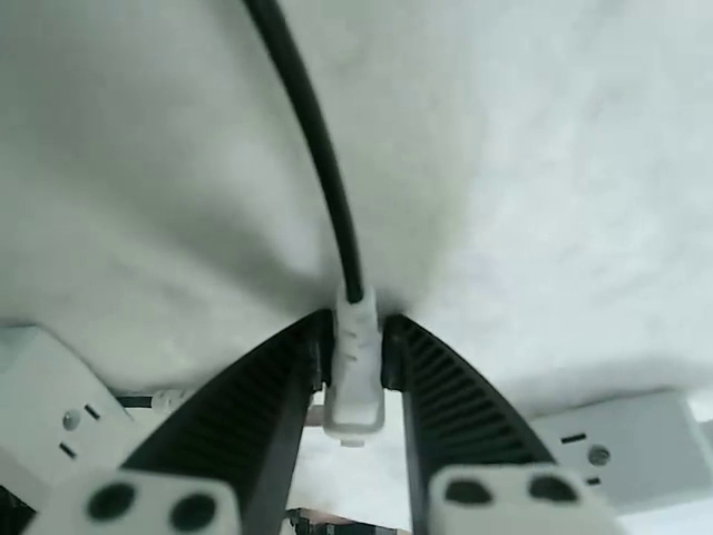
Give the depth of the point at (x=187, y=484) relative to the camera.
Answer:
75mm
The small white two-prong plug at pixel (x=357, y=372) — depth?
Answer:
112mm
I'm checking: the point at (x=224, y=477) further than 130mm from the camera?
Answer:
no
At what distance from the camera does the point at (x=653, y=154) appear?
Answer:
77mm
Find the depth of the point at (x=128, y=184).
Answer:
92mm
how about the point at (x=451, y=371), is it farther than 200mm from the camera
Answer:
no
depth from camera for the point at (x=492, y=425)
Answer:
91mm
